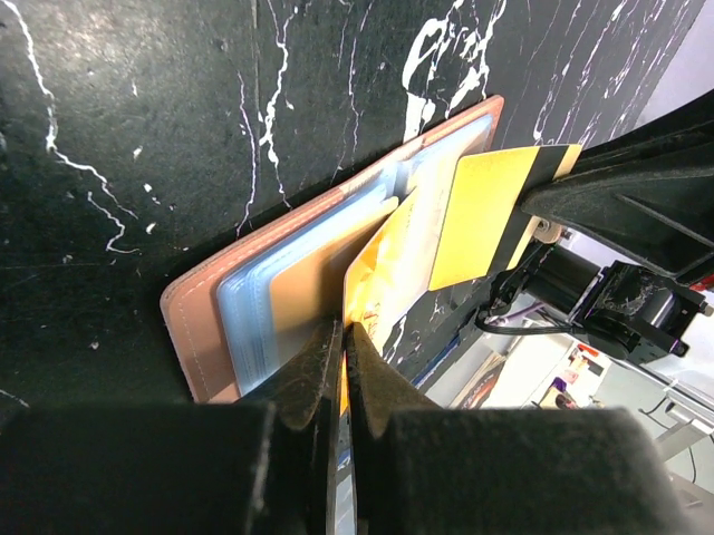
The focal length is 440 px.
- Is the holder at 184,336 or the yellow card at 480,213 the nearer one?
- the holder
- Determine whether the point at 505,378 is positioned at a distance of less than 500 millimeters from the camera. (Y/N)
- N
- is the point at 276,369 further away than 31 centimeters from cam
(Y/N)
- N
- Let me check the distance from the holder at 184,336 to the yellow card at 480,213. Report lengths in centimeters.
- around 14.0 centimeters
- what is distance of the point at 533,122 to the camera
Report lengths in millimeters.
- around 239 millimeters
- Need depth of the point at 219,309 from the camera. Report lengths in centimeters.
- around 11.1 centimeters
